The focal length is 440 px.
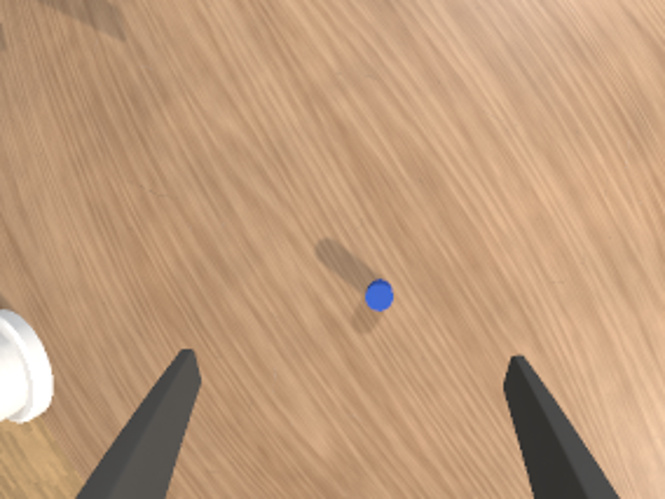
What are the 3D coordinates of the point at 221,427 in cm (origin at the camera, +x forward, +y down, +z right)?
(26.7, 11.8, -7.3)

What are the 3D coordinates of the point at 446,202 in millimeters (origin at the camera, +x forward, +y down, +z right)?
(238, -26, 63)

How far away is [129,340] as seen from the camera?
270 millimetres

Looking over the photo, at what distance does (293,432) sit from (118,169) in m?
0.20

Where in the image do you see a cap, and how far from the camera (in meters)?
[380, 296], 0.230 meters

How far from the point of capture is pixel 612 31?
214 mm

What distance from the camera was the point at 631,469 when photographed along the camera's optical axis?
238mm

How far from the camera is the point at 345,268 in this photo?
0.25m

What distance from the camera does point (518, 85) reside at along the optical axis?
0.742 feet

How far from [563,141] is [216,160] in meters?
0.21

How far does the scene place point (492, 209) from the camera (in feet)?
0.77

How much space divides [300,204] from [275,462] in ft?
0.55

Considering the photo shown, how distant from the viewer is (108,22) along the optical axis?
254 mm

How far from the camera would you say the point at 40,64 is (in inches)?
10.37
